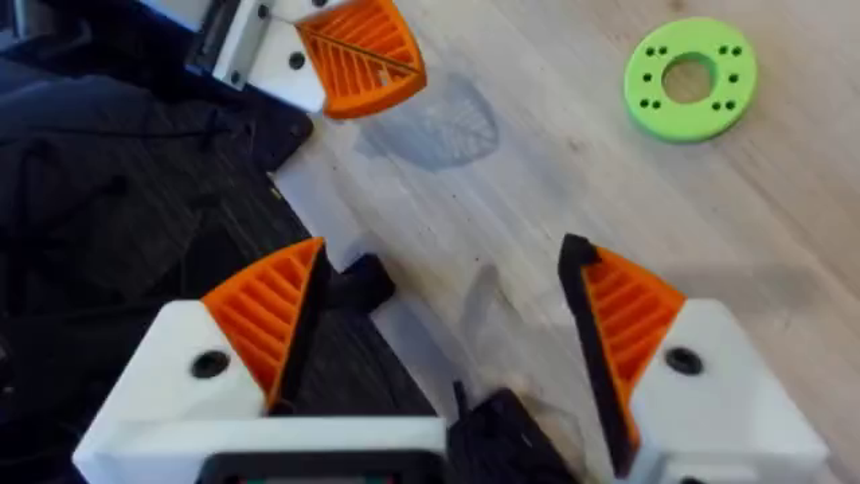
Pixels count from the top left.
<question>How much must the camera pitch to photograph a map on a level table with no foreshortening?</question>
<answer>19°.</answer>
